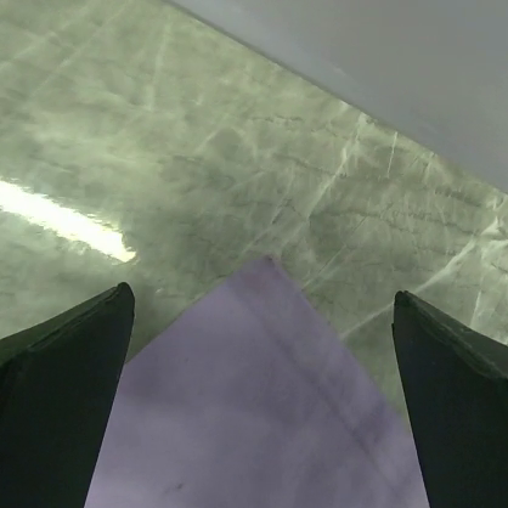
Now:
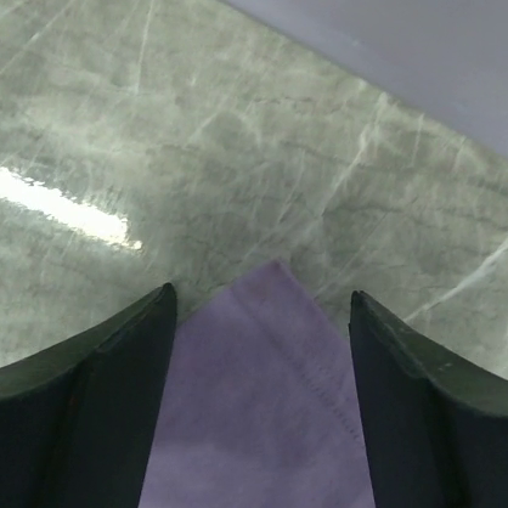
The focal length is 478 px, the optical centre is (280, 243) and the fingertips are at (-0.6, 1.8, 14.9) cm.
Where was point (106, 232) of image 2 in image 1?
[121, 230]
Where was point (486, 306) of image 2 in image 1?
[452, 300]
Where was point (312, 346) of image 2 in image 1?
[300, 332]
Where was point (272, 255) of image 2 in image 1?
[265, 252]
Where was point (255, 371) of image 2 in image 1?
[250, 352]
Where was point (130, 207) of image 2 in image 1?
[143, 209]
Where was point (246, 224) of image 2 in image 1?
[243, 224]
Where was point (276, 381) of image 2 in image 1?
[268, 361]
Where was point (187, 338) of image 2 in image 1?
[190, 322]
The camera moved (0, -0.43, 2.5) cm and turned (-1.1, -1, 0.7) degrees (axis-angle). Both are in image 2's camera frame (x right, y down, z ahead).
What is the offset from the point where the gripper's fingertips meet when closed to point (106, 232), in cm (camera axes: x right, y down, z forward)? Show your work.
Match in image 1: (121, 230)
Lens distortion: small
Without the rotation = (121, 230) rotated by (1.1, 1, -0.7) degrees = (130, 223)
Shift in x = 130 − 106 = 24 px
Pixels from centre = 130 − 280 = -150 px
Depth = (focal length × move right − pixels from centre × move ahead) / shift = (478 × 0 − (-150) × 2.5) / 24 = (0 − (-375)) / 24 = 375 / 24 = 15.6 cm
Right of the camera = (x − centre x) × depth / focal length = (106 − 280) × 15.6 / 478 = -5.7 cm
Down from the camera = (y − centre y) × depth / focal length = (232 − 243) × 15.6 / 478 = -0.4 cm
From the fingertips = (right, down, depth) − fingertips = (-5.7, -0.4, 15.6) − (-0.6, 1.8, 14.9) = (-5.1, -2.2, 0.7) cm
Is that point where the fingertips would close? no
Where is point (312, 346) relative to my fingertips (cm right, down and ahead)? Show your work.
Match in image 1: (300, 332)
Lens distortion: small
Without the rotation = (300, 332) rotated by (1.1, 1, -0.7) degrees = (309, 322)
Shift in y = 322 − 346 = -24 px
Pixels from centre = 322 − 243 = 79 px
Depth = (focal length × move down − pixels from centre × move ahead) / shift = (478 × (-0.43) − 79 × 2.5) / (-24) = (-205.54 − 197.5) / (-24) = -403.04 / (-24) = 16.8 cm
Right of the camera = (x − centre x) × depth / focal length = (312 − 280) × 16.8 / 478 = 1.1 cm
Down from the camera = (y − centre y) × depth / focal length = (346 − 243) × 16.8 / 478 = 3.6 cm
From the fingertips = (right, down, depth) − fingertips = (1.1, 3.6, 16.8) − (-0.6, 1.8, 14.9) = (1.7, 1.8, 1.9) cm
Is that point where the fingertips would close? no
